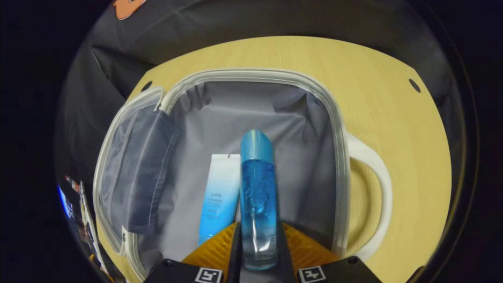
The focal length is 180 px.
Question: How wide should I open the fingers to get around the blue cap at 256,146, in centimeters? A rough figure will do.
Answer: Just about 3 cm.

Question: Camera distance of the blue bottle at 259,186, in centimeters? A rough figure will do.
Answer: That's 15 cm.

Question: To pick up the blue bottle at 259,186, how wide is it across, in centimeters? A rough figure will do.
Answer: I'd estimate 3 cm.

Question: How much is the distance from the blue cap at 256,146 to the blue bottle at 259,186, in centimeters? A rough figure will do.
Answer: Looks like 5 cm.

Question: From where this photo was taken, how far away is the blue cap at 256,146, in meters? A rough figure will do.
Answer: 0.18 m from the camera.

